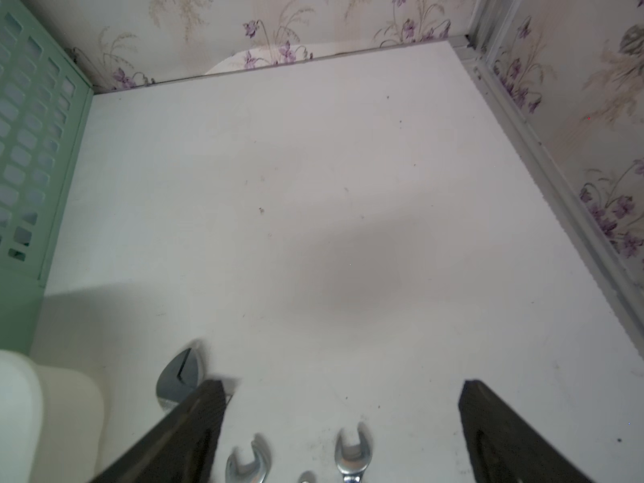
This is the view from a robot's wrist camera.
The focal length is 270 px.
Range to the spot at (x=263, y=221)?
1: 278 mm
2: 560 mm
1: 278 mm

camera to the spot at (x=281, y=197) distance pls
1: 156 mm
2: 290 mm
2: 290 mm

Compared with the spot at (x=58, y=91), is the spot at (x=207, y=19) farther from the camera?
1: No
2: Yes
2: Yes

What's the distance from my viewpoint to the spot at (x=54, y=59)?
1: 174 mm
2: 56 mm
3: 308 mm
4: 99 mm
3: 308 mm

